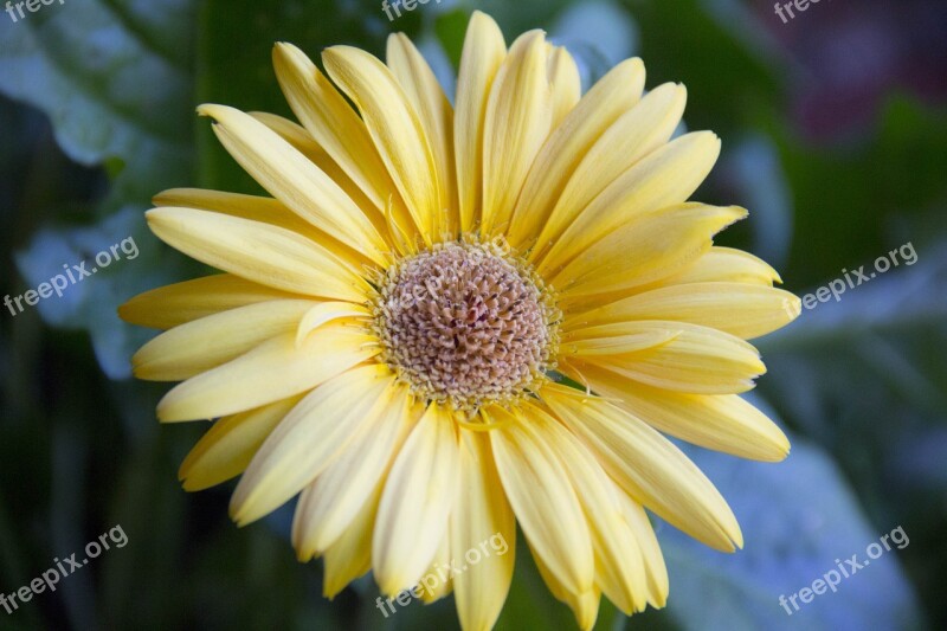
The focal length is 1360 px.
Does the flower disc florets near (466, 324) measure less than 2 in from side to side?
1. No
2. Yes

2.

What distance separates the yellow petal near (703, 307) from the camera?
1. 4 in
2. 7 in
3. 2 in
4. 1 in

2.

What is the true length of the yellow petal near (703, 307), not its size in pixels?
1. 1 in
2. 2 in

1.

